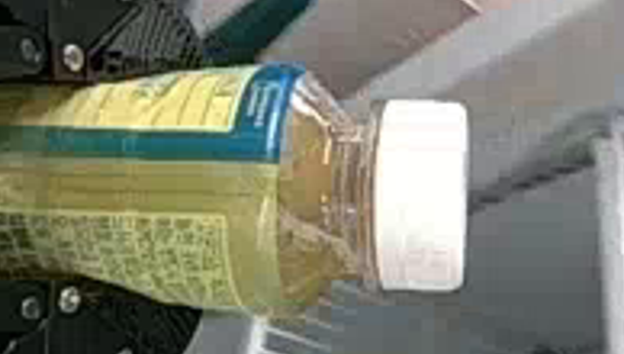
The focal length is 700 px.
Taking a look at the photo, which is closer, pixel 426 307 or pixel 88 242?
pixel 88 242

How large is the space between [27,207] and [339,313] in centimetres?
44.7

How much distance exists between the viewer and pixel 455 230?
144 millimetres

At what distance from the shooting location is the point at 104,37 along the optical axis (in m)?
0.161

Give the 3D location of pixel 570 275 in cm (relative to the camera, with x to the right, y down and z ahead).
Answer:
(19.3, 7.4, 50.0)

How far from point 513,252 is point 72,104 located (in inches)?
14.97

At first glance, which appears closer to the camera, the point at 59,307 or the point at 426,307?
the point at 59,307

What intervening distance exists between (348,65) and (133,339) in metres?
1.353

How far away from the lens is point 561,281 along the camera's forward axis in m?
0.513

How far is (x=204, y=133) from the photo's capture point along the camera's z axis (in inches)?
5.79

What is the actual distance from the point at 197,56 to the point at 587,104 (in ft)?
0.719

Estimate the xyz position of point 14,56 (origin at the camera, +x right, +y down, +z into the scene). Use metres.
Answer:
(-0.054, -0.022, 0.139)

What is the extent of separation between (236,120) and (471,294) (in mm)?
448

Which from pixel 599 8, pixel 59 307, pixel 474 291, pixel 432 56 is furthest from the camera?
pixel 474 291

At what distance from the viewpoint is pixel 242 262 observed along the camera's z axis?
0.144 meters

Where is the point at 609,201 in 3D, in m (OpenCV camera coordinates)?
(0.133, 0.011, 0.297)

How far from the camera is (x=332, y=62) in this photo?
1.482m

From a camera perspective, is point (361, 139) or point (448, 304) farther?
point (448, 304)

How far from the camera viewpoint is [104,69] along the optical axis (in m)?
0.162

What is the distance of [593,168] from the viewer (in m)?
0.378

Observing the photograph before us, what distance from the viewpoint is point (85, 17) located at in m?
0.156

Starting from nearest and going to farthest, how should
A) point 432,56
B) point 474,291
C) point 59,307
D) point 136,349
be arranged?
point 59,307, point 136,349, point 432,56, point 474,291
